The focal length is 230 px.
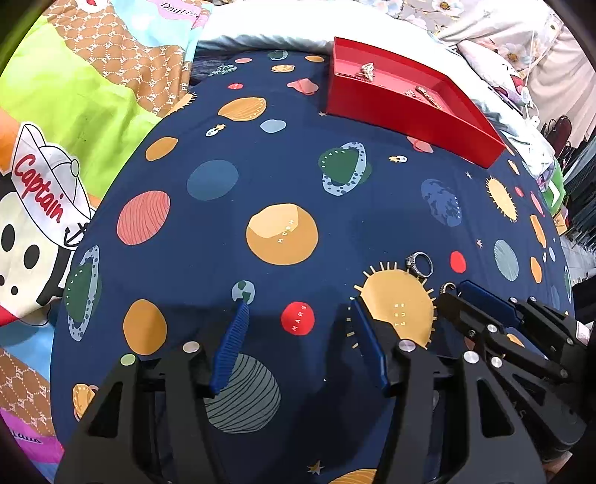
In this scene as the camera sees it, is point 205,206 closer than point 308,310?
No

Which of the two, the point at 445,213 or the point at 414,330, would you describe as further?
the point at 445,213

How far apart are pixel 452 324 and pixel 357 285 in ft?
0.27

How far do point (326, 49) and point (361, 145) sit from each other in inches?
11.44

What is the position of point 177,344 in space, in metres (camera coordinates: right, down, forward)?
(-0.069, 0.059, 0.109)

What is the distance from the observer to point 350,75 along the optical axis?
27.4 centimetres

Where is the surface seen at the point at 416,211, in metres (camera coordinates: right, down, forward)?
(0.099, -0.025, 0.173)

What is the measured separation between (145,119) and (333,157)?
26.1 cm

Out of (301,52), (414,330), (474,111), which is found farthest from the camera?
(301,52)

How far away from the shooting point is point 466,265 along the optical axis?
157mm

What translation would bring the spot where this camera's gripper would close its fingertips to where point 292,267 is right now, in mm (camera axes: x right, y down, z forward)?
(-3, -19, 9)

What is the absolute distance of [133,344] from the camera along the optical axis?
10.3 centimetres

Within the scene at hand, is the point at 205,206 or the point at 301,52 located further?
the point at 301,52

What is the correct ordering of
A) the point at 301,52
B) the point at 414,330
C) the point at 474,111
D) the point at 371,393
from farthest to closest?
the point at 301,52
the point at 474,111
the point at 414,330
the point at 371,393

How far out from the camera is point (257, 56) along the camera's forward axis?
1.013ft

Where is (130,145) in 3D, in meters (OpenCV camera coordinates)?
(-0.211, -0.122, 0.213)

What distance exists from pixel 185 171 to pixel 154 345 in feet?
0.44

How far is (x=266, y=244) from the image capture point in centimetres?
14.4

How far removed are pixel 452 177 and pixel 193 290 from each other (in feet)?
0.86

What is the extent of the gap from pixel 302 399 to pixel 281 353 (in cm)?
3.0

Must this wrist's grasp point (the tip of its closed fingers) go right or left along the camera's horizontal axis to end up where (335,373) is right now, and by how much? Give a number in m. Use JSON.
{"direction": "right", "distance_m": 0.022}

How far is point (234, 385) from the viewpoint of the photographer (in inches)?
4.06

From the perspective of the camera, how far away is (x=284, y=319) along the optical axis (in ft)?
0.41

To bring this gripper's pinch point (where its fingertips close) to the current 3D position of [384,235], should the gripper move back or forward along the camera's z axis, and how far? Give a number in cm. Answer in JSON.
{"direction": "forward", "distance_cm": 2.8}

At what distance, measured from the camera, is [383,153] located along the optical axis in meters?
0.20

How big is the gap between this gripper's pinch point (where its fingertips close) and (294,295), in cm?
0.4

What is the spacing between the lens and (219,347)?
0.08 meters
